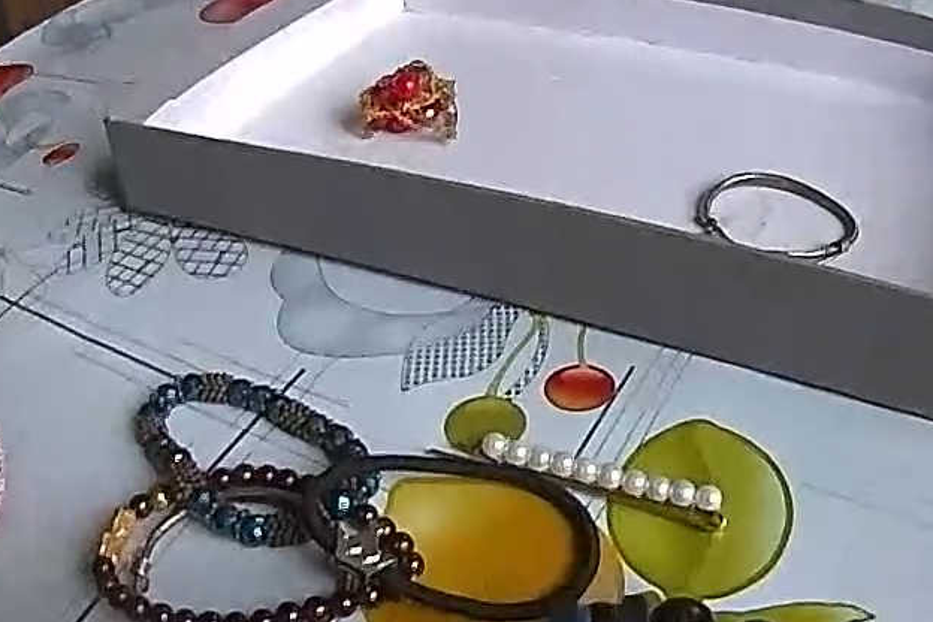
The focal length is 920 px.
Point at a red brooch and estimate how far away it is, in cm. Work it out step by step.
Pixel: (410, 99)
Edges: (356, 97), (457, 100)
Apparent span = √((457 − 356)² + (100 − 97)²) = 101 px
Real span ≈ 3.7 cm
Depth = focal length × real span ÷ apparent span = 920 × 3.7 ÷ 101 = 33.7 cm
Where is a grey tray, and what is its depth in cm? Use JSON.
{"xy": [585, 286], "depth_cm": 23.8}
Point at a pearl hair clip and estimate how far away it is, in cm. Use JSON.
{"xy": [601, 468], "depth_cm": 20.9}
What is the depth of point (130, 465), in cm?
21.2
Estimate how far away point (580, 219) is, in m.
0.222
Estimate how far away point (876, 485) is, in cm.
21.0
